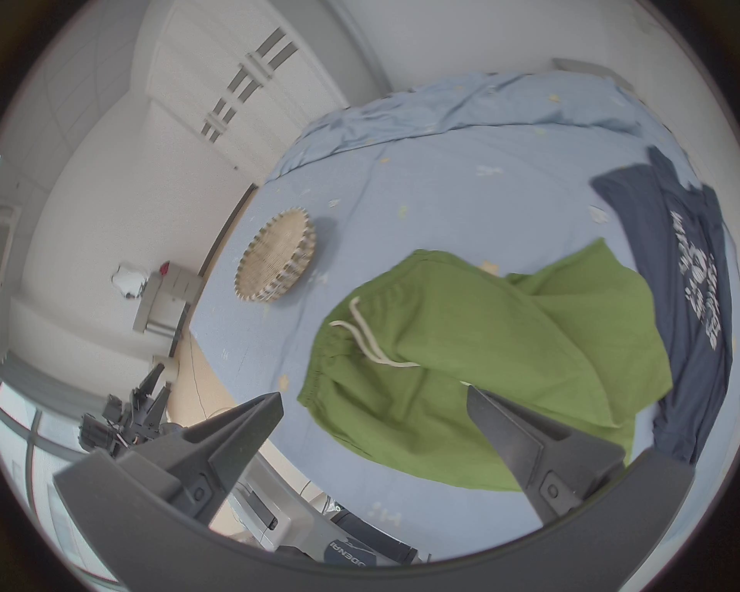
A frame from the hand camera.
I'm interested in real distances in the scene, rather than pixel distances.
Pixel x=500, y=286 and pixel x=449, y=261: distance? 8 cm
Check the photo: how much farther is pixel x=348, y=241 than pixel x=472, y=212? 12 cm
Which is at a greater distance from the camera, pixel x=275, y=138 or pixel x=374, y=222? Pixel x=275, y=138
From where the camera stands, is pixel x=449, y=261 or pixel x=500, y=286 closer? Pixel x=500, y=286
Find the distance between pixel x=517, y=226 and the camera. 27 cm
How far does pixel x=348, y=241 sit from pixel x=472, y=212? 26 cm
